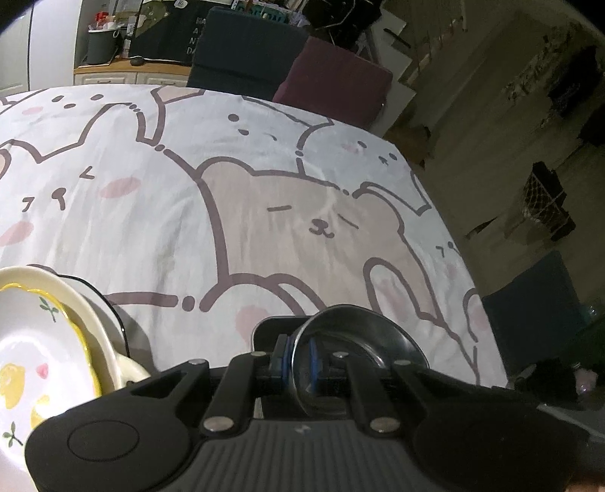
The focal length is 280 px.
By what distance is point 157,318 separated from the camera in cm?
22.0

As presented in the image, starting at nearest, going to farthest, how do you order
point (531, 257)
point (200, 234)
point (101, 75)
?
point (200, 234) → point (101, 75) → point (531, 257)

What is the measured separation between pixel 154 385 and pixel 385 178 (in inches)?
20.78

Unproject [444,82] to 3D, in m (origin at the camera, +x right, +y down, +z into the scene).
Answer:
(1.468, -1.981, 2.098)

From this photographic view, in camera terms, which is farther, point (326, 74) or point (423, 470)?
point (326, 74)

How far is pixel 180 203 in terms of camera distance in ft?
0.94

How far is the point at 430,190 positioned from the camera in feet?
8.05

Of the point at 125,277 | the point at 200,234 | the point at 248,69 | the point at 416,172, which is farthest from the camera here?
the point at 416,172

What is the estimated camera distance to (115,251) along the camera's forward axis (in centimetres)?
22.9

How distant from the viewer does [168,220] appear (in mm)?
271

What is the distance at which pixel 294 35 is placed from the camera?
75.5 cm

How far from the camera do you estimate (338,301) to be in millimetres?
310

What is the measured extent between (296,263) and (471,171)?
8.699 feet

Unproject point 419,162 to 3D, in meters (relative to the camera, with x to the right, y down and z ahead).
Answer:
(1.271, -1.214, 2.662)

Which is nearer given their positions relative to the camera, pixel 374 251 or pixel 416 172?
pixel 374 251

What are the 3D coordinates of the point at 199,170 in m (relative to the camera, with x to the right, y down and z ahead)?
(-0.127, -0.133, 0.323)

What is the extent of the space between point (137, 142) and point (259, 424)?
388 millimetres

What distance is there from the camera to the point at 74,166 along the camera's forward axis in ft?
0.81

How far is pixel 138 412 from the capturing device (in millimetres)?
58

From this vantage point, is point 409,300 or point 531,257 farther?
point 531,257

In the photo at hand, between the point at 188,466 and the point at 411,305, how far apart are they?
0.36 m

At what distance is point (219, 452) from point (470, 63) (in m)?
3.30

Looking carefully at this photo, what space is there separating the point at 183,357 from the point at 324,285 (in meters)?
0.17
